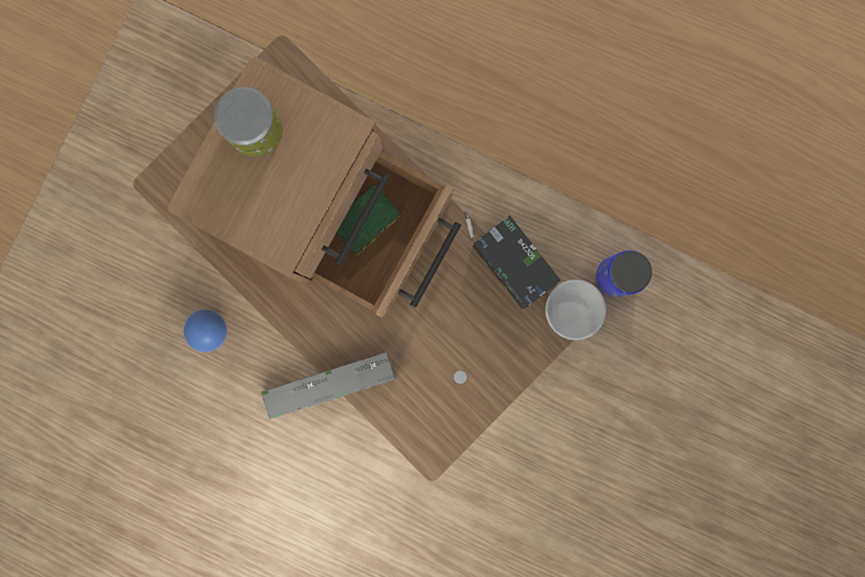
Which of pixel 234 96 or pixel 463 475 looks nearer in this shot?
pixel 234 96

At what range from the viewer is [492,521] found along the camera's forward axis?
5.993ft

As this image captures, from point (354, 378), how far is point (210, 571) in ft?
1.25

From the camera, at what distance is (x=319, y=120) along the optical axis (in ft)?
5.18

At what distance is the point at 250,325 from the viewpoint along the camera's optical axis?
6.028ft

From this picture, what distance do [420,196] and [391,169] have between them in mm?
62

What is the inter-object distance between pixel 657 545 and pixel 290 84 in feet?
2.98

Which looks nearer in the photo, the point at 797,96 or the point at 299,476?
the point at 299,476

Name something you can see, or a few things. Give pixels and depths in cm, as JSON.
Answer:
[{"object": "bowl", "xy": [575, 309], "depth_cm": 183.4}, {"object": "jar", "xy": [623, 273], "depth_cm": 169.6}]

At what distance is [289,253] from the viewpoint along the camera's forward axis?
61.94 inches

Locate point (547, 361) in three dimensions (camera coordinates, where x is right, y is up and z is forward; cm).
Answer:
(18.2, -11.6, 183.5)

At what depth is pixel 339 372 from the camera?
179.6 cm

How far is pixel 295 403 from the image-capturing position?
1.79 metres

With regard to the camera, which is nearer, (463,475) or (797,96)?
(463,475)

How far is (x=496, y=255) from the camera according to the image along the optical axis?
1.77 meters

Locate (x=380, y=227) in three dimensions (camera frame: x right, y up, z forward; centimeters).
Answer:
(-8.0, 9.4, 179.2)

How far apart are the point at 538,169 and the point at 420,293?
82.1 centimetres

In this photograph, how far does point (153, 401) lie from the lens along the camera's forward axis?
1833 mm
